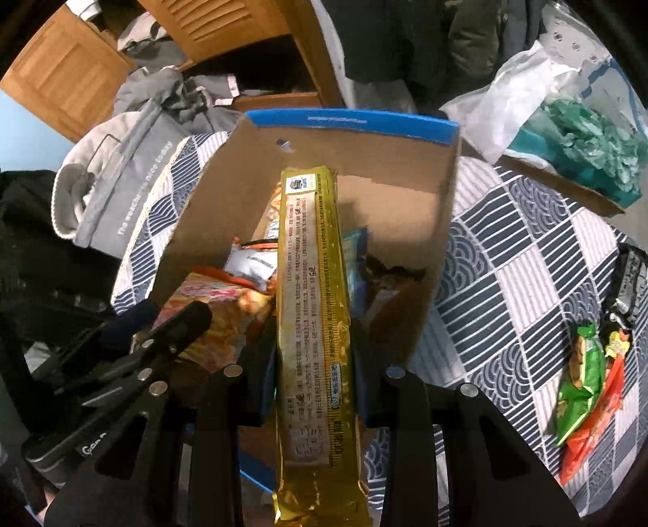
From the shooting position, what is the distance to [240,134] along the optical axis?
24.7 centimetres

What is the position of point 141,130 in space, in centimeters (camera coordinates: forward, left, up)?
(37.0, 35.5, 27.0)

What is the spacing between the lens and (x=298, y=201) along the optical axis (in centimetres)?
13.8

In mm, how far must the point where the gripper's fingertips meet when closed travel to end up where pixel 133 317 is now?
136

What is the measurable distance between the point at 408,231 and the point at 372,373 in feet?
0.662

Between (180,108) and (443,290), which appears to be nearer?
(443,290)

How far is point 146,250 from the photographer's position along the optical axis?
39.5 cm

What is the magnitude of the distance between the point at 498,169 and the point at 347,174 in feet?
0.610

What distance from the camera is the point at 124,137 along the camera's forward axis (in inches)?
13.77

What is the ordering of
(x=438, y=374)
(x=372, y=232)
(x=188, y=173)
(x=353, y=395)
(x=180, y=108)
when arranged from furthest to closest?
(x=180, y=108) → (x=188, y=173) → (x=372, y=232) → (x=438, y=374) → (x=353, y=395)

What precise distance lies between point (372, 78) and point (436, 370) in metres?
0.459

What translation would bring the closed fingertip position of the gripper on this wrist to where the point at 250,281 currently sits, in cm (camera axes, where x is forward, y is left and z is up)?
(7.7, 5.4, 2.1)

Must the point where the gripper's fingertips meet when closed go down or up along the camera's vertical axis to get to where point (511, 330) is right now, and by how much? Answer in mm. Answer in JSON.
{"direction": "down", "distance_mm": 29}

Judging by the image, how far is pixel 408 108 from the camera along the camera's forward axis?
577 mm

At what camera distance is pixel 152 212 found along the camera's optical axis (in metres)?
0.412

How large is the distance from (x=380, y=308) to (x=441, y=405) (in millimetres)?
127

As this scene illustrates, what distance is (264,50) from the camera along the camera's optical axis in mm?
586

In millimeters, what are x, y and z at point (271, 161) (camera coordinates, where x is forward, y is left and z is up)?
(303, 54, 131)

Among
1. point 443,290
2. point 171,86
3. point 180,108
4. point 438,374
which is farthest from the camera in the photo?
point 180,108

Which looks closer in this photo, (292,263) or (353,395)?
(353,395)

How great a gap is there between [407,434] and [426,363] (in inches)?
6.96

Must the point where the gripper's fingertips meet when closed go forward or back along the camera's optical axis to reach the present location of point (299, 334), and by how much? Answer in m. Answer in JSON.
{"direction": "back", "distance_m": 0.029}

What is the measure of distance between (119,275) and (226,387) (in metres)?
0.493

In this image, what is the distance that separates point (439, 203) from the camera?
245 millimetres

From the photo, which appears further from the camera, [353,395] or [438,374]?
[438,374]

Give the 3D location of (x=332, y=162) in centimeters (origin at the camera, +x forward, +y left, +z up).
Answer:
(27.8, -2.2, 11.8)

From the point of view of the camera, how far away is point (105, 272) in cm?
46.8
